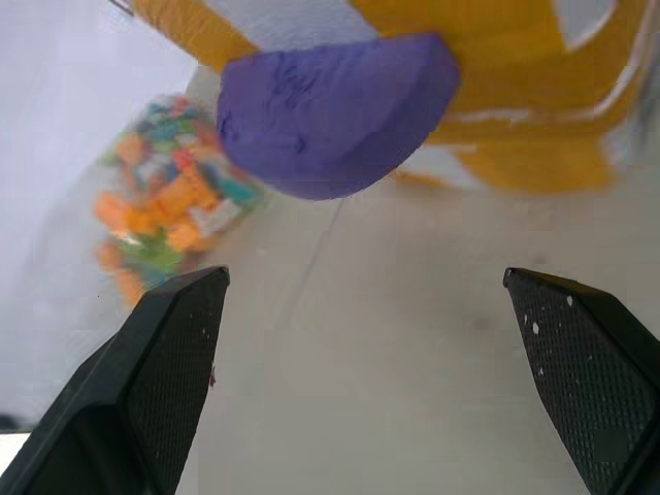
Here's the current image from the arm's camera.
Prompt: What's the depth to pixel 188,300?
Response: Approx. 7.7 centimetres.

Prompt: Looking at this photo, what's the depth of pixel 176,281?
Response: Approx. 8.4 centimetres.

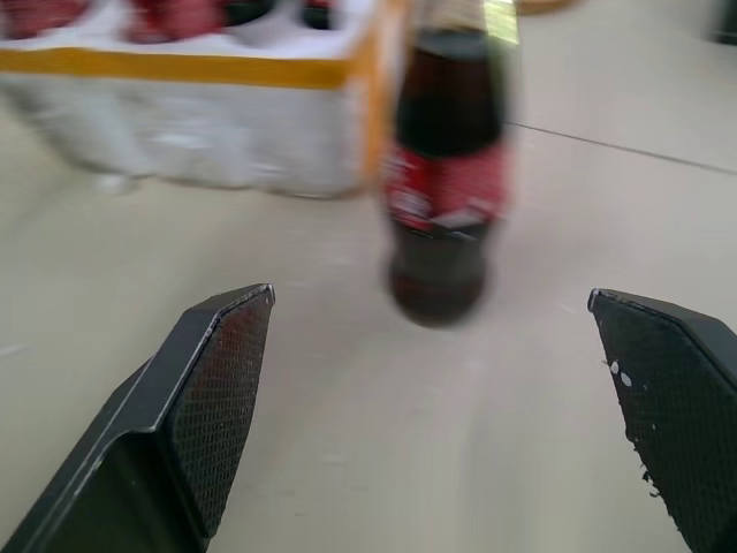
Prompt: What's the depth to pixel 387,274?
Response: Approx. 27.1 centimetres.

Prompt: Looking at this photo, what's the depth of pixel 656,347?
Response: Approx. 7.7 centimetres.

